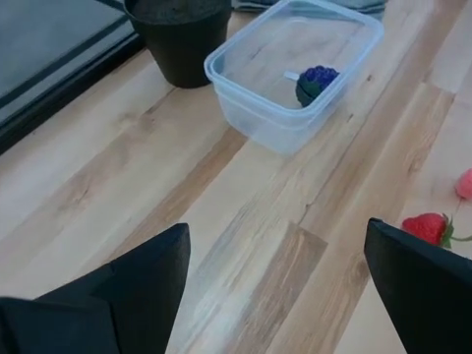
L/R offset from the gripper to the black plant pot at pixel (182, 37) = 8 cm left
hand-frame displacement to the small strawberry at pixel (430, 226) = 15 cm right, 8 cm down, 15 cm forward
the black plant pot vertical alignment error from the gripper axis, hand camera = 8 cm up
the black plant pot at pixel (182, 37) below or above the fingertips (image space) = above
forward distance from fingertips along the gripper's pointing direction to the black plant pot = 27 cm
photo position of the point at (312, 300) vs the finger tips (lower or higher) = lower
